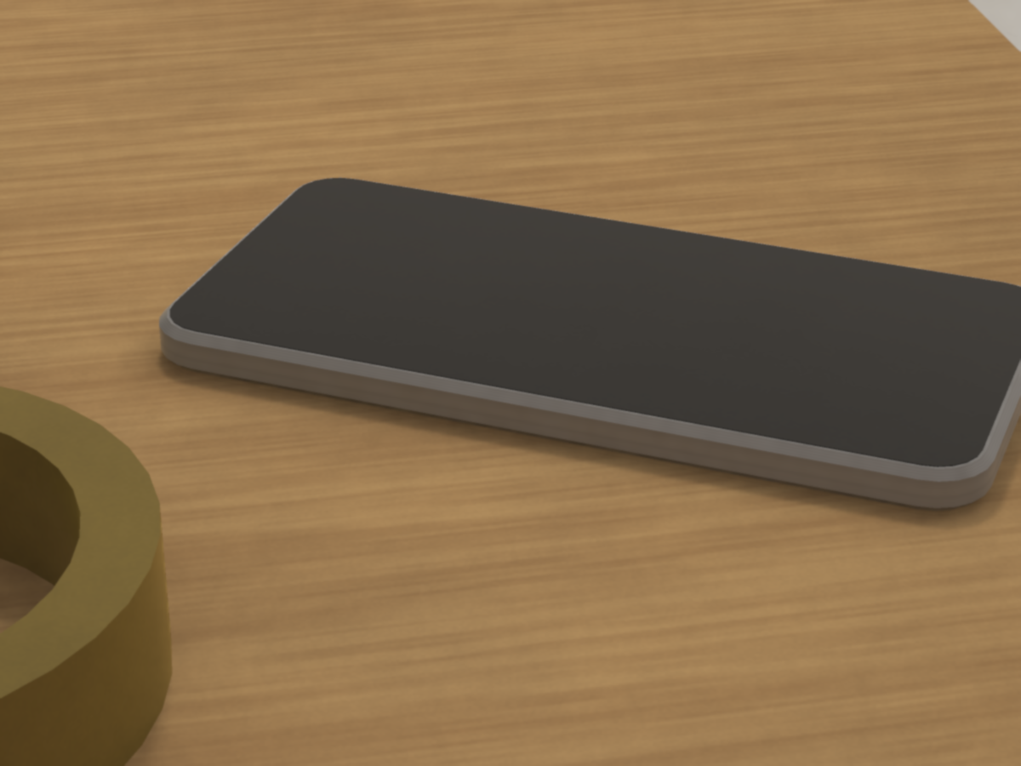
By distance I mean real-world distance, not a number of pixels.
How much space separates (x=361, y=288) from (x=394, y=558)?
7.8cm

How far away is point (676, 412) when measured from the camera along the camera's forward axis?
41.0 centimetres

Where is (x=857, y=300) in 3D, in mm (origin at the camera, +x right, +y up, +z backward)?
(63, 15, -445)

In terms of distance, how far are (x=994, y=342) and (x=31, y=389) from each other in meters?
0.169

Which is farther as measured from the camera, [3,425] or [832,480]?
[832,480]

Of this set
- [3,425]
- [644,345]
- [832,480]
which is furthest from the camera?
[644,345]

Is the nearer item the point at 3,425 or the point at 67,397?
the point at 3,425

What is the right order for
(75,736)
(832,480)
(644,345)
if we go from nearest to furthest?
(75,736)
(832,480)
(644,345)

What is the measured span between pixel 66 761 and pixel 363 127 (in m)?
0.234

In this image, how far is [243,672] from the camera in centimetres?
36.0

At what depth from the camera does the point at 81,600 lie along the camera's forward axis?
1.095ft

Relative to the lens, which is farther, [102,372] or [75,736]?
[102,372]

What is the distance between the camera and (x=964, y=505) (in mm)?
397

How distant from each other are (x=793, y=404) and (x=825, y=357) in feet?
0.060

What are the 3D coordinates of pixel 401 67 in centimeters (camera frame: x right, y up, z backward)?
(-2.5, 7.2, -56.5)

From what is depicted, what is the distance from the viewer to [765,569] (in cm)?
38.3

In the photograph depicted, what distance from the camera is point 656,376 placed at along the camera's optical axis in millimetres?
420

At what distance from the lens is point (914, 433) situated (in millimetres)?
403

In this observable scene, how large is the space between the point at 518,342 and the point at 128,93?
0.525ft

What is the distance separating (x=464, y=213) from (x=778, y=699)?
15.4 centimetres

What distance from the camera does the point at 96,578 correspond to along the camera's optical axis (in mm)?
338

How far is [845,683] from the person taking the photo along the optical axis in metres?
0.357

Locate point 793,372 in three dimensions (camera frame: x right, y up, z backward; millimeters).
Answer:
(48, 2, -421)
